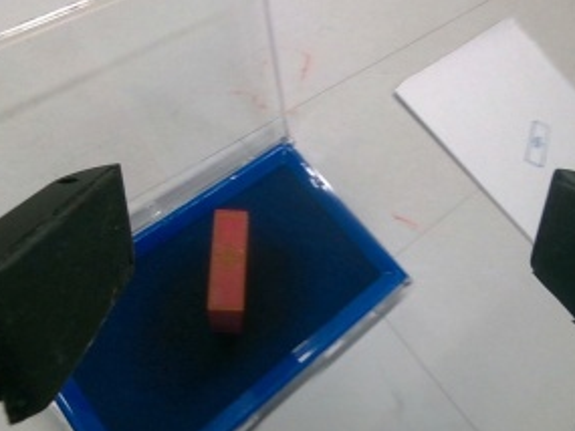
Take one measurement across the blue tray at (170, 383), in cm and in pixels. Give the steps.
True size ≈ 13.1 cm
Edges: (75, 430), (338, 200)
Apparent size = √((338 − 75)² + (430 − 200)²) = 349 px
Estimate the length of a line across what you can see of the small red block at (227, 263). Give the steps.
True size ≈ 4.3 cm
Edges: (224, 330), (231, 210)
Apparent size = √((231 − 224)² + (330 − 210)²) = 120 px
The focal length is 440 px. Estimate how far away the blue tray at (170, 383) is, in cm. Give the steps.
Depth = focal length × true size ÷ apparent size = 440 × 13.1 ÷ 349 = 16.5 cm
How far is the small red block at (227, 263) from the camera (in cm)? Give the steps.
Depth = focal length × true size ÷ apparent size = 440 × 4.3 ÷ 120 = 15.8 cm
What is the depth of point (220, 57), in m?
0.234
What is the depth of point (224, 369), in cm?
16.1
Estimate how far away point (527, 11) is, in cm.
28.7
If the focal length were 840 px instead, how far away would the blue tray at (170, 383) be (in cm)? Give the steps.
Depth = focal length × true size ÷ apparent size = 840 × 13.1 ÷ 349 = 31.5 cm
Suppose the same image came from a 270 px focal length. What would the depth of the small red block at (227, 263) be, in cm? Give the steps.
Depth = focal length × true size ÷ apparent size = 270 × 4.3 ÷ 120 = 9.7 cm
